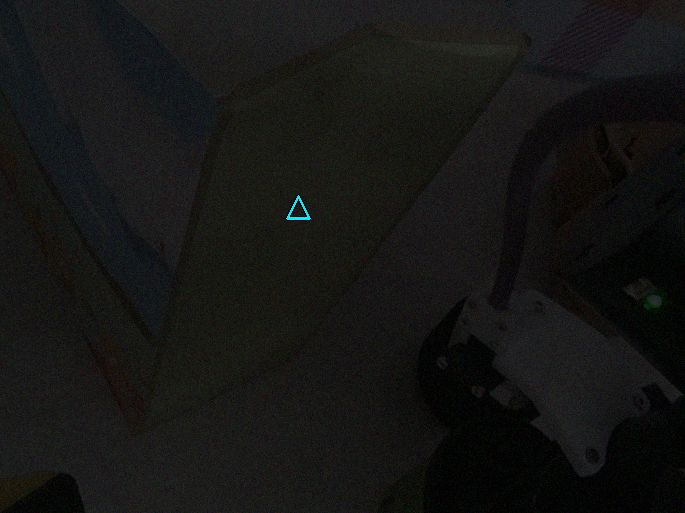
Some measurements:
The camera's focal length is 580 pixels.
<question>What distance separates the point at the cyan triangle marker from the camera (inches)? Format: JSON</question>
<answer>{"result_in": 7.2}</answer>
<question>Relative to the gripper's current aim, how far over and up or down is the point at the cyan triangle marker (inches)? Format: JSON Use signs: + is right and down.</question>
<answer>{"right_in": -0.8, "down_in": -0.5}</answer>
